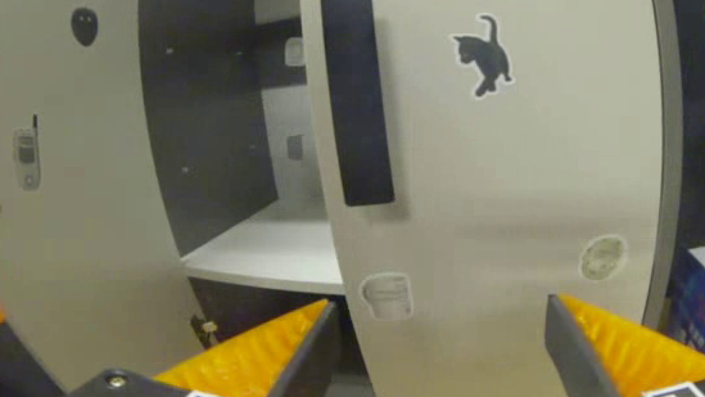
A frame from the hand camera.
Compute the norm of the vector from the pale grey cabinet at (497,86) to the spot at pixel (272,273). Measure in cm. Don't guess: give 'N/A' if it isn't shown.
31.8 centimetres
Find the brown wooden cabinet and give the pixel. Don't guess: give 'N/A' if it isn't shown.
N/A
